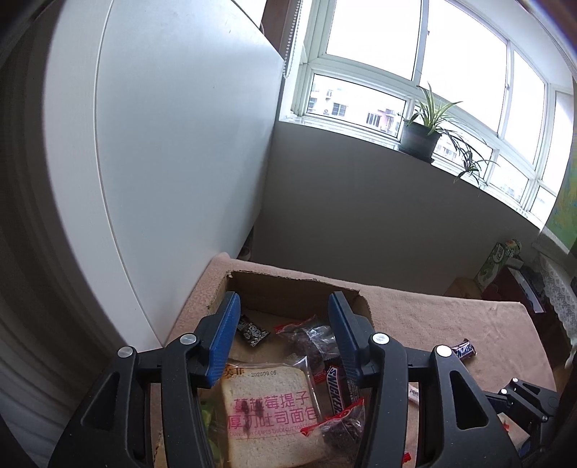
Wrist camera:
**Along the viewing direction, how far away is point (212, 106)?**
22cm.

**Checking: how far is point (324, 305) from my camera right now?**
27cm.

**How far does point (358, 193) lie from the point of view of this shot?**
71cm.

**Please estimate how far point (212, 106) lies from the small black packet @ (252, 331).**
27cm.

